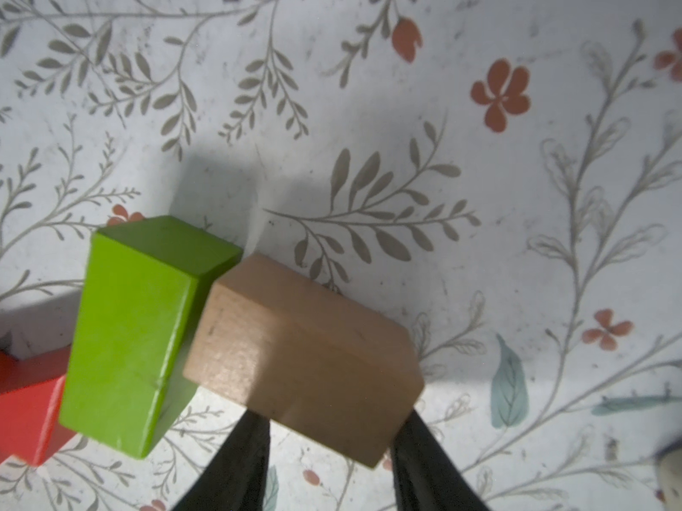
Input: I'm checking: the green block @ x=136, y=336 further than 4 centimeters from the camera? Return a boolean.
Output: true
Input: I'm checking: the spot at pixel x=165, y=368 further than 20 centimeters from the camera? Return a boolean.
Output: false
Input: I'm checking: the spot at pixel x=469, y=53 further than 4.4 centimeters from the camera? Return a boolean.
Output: true
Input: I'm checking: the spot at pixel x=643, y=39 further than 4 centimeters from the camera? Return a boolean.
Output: true
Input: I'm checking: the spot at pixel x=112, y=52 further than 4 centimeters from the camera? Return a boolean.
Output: true
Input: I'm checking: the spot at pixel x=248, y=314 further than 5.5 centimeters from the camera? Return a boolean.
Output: true
